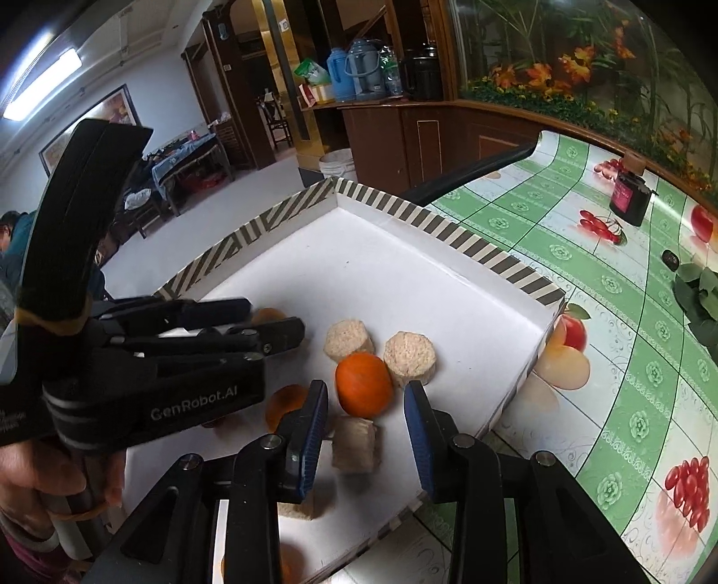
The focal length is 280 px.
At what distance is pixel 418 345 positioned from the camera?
146 millimetres

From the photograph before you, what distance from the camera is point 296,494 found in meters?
0.065

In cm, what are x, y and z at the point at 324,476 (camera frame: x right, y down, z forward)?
(-1.9, 8.1, 12.7)

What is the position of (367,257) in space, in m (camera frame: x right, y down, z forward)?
(0.005, -0.049, 0.217)

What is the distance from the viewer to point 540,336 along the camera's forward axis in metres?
0.150

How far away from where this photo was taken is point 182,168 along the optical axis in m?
2.487

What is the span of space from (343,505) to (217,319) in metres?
0.141

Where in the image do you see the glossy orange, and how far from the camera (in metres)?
[364,384], 0.126 metres

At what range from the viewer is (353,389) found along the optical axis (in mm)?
126

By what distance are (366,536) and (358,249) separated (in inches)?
7.96

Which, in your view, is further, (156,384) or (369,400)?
(369,400)

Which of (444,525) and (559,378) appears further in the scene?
(559,378)

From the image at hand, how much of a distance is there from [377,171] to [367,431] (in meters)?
1.559

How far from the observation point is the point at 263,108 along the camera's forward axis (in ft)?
9.993

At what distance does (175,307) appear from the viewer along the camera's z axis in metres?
0.145

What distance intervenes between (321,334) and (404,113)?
50.79 inches

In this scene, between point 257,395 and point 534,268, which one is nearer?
point 257,395

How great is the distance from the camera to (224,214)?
229.6 cm
